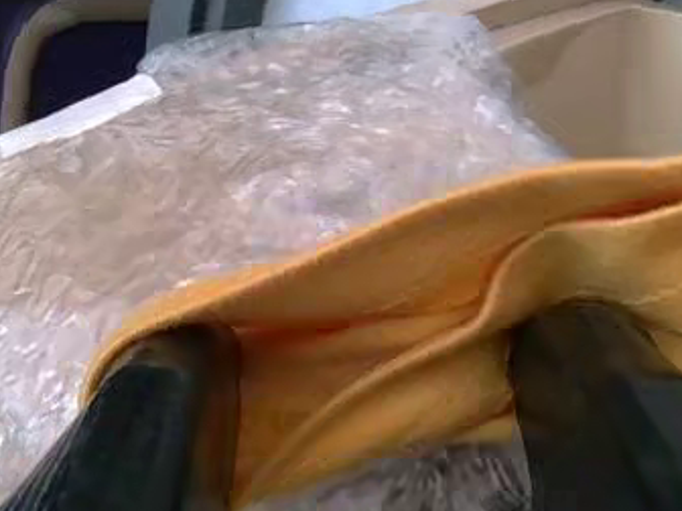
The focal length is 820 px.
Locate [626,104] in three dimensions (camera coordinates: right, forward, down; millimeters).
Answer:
(143, 414, -76)

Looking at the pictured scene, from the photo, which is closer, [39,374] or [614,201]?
[614,201]

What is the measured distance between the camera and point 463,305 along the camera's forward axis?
0.093m

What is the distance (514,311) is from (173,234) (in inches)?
2.39

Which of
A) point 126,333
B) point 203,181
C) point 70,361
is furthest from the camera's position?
point 203,181

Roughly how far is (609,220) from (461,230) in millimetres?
15

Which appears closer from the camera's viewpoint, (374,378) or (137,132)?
(374,378)

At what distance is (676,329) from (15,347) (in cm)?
9.2

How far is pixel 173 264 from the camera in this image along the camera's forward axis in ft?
0.402

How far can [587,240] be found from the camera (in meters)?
0.086

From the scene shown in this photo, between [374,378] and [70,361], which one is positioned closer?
[374,378]

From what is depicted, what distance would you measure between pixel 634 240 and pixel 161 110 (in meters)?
0.103

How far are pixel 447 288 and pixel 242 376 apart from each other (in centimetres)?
2.6

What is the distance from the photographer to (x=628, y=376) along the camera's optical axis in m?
0.078

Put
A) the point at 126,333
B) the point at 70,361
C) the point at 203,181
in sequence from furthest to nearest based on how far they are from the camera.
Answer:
the point at 203,181 → the point at 70,361 → the point at 126,333

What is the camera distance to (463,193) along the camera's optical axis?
0.084 metres

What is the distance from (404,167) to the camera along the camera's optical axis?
137mm

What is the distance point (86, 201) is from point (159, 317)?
5.9 cm

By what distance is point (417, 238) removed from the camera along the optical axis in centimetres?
8.6

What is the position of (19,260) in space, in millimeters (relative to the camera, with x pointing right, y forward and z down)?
(-53, 131, 1)

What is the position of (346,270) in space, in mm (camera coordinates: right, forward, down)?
(0, 87, 2)

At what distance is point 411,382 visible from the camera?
0.306 feet

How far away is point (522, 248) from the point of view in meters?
0.087
